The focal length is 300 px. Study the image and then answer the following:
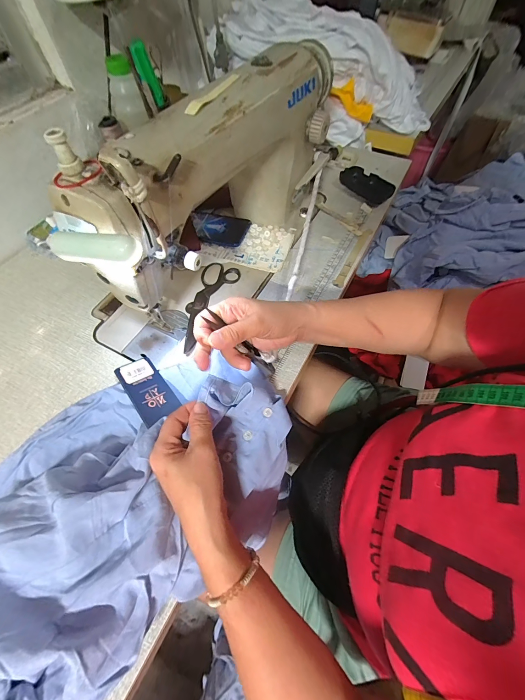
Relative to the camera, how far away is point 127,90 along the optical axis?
0.523m

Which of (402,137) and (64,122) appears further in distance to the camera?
(402,137)

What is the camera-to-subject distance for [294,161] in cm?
49.0

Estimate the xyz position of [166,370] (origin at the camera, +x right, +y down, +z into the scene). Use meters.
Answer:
(-0.128, 0.027, 0.394)

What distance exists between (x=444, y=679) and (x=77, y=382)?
44.0cm

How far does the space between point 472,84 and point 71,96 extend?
171.0 centimetres

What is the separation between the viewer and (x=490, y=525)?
20.1cm

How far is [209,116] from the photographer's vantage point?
0.312 meters

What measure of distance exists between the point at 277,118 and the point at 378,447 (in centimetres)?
45.1

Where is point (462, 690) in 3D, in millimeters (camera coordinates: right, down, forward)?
(115, 196, 171)

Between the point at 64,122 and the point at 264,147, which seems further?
the point at 64,122

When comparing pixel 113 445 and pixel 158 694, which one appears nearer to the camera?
pixel 113 445

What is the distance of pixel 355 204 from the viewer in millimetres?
580

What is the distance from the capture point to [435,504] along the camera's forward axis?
0.239 m

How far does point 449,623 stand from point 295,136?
1.893 feet

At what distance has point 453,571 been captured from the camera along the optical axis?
206 millimetres

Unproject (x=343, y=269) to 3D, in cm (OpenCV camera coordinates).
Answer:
(13.4, -13.2, 49.0)

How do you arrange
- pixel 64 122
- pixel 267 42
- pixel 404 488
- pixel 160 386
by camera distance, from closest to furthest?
1. pixel 404 488
2. pixel 160 386
3. pixel 64 122
4. pixel 267 42

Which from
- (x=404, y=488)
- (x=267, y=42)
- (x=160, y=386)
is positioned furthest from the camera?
(x=267, y=42)

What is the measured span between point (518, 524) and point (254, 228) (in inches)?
20.21

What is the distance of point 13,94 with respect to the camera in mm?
470

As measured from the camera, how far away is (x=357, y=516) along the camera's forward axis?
1.082ft

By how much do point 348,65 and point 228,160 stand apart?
1.707 feet
